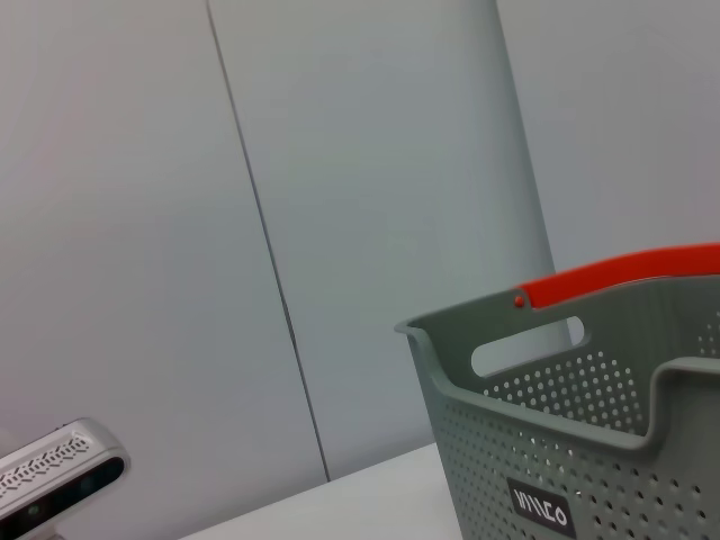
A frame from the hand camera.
(1) Which one is more in the foreground, the spot at pixel column 456, row 430 or the spot at pixel column 210, row 453?
Solution: the spot at pixel column 456, row 430
(2) Which one is more in the foreground, the spot at pixel column 332, row 406 or the spot at pixel column 460, row 465?
Solution: the spot at pixel column 460, row 465
(3) Which one is more in the foreground, the spot at pixel column 657, row 443 or the spot at pixel column 222, row 226?
Solution: the spot at pixel column 657, row 443
(4) Give me the depth of the spot at pixel column 12, row 334. Use centimeters. Round it.
Solution: 72 centimeters
